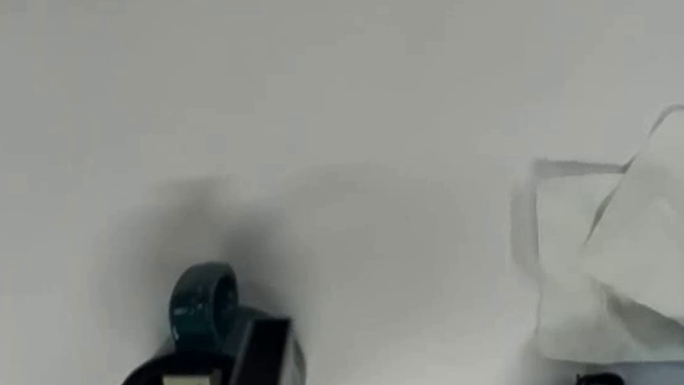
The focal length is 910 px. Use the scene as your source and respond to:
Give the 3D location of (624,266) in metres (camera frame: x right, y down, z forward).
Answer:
(0.174, 0.046, 0.555)

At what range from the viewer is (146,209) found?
58.3 centimetres

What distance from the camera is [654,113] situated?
0.535 metres

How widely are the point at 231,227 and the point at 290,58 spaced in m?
0.113

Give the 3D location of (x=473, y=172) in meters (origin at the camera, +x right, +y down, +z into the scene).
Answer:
(0.080, -0.012, 0.554)

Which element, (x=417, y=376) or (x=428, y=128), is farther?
(x=417, y=376)

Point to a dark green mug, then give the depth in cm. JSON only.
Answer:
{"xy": [202, 306], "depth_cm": 52.0}

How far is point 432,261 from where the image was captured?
569 millimetres

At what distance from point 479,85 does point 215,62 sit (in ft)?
0.521

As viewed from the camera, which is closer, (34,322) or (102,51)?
(102,51)

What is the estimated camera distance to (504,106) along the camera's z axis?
1.783ft

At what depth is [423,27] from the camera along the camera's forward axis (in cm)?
53.8

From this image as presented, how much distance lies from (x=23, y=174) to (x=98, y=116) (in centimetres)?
6.5

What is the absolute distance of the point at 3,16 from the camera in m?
0.565

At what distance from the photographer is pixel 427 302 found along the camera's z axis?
576 millimetres

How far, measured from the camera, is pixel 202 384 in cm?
51.0

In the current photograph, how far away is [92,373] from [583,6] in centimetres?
39.2
